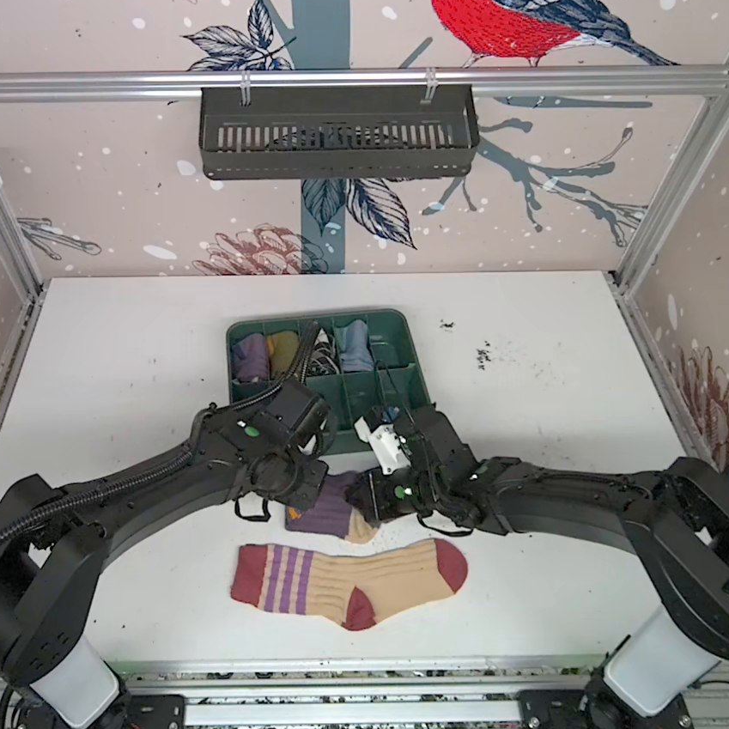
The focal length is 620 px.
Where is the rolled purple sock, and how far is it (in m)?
(255, 355), 1.023 m
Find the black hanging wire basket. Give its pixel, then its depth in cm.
(316, 137), 107.4 cm
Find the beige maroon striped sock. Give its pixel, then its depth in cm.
(355, 590), 84.4 cm
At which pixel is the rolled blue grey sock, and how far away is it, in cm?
(356, 355), 102.1 cm
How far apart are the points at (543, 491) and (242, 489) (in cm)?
29.1
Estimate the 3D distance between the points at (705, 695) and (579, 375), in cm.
49.0
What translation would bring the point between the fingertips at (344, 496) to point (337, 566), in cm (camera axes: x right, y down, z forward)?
-1.2, 8.7, -3.6
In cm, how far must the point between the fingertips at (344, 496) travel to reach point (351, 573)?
10.3
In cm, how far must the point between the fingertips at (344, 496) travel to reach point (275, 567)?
13.7
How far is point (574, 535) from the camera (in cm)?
57.7
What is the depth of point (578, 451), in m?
0.992
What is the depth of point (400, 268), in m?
1.250
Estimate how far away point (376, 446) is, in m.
0.843
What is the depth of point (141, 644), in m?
0.814
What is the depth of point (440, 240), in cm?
121.4
